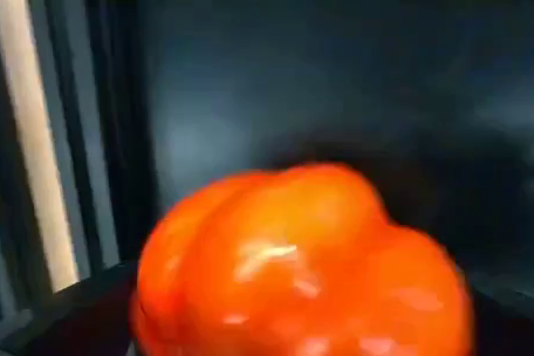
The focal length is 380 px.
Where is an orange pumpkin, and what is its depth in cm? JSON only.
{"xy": [302, 305], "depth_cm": 6.6}
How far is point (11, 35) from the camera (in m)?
0.119
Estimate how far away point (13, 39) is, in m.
0.118
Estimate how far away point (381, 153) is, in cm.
10.0
